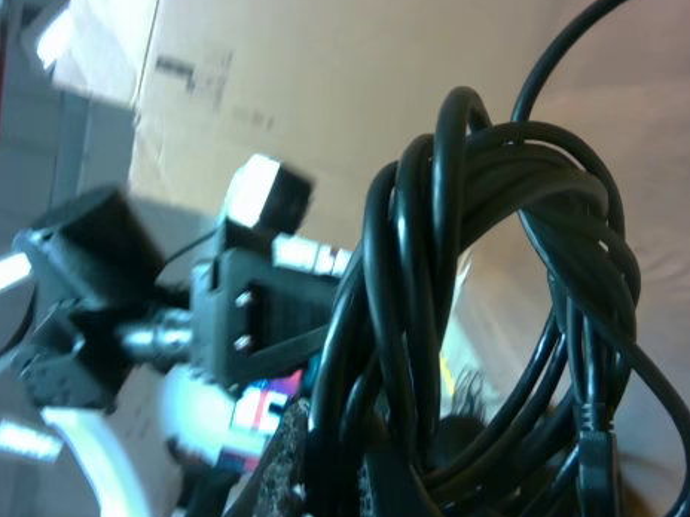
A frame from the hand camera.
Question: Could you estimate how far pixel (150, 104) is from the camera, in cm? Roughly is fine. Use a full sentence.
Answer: Pixel (150, 104) is at a depth of 89cm.

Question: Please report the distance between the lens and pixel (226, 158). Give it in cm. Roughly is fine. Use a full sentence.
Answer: The distance from the camera to pixel (226, 158) is 91cm.

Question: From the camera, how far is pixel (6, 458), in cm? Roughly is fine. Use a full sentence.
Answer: Pixel (6, 458) appears at a camera distance of 321cm.

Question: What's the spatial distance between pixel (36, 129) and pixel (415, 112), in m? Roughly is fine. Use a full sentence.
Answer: The distance separating pixel (36, 129) and pixel (415, 112) is roughly 2.38m.

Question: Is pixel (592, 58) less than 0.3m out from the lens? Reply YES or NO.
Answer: NO.

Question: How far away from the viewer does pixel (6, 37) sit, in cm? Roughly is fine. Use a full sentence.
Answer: The depth of pixel (6, 37) is 235cm.

